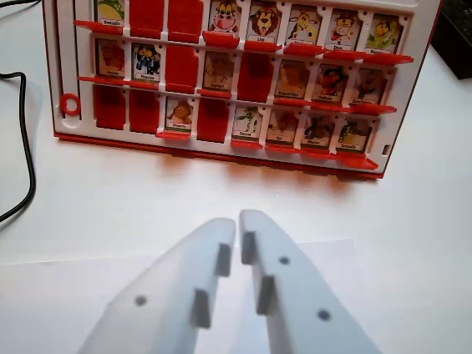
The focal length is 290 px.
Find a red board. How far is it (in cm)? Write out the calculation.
Location: (63, 75)
Endpoints: (50, 89), (413, 89)
Apparent size = 413 − 50 = 363 px
True size ≈ 30.5 cm
Distance = focal length × true size / apparent size = 290 × 30.5 / 363 = 24.4 cm
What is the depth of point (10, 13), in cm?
35.1
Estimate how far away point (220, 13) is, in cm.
23.0
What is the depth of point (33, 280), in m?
0.23
